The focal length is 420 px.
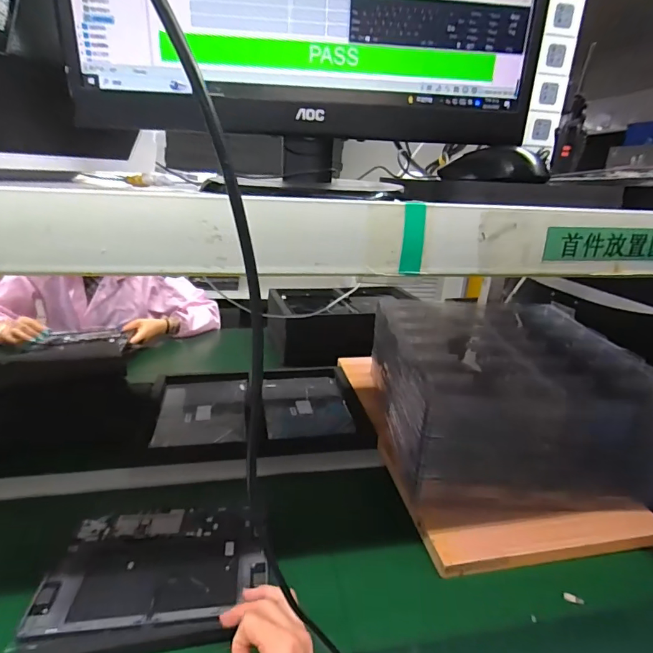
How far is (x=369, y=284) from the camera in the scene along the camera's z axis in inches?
54.66

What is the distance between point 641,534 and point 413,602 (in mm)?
341

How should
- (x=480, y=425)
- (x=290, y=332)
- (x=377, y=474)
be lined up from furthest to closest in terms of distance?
(x=290, y=332) > (x=377, y=474) > (x=480, y=425)

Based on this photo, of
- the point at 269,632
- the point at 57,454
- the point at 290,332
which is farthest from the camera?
the point at 290,332

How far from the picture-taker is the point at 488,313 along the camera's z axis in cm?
106.4

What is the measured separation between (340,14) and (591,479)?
0.665 meters

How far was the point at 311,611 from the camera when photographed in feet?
1.541

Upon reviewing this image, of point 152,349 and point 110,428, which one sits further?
point 152,349

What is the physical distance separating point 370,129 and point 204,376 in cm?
73.0

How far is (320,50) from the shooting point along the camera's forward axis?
1.246 feet

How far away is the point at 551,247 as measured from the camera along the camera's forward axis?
1.037 ft

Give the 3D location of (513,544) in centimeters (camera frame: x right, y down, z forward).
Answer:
(25.2, 29.3, 56.3)

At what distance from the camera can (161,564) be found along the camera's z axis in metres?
0.514

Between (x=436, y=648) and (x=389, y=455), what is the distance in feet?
1.020

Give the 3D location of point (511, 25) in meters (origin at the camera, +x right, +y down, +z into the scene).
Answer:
(0.172, -0.280, 0.389)

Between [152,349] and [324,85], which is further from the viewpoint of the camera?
[152,349]

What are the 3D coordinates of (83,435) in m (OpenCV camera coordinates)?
(-0.462, 0.208, 0.794)

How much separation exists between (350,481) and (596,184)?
1.688 ft

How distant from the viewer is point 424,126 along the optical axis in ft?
1.362

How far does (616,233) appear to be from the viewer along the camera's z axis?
324 mm

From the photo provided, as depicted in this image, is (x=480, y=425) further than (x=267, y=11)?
Yes

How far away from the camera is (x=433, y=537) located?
1.864ft

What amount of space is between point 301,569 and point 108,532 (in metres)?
0.254
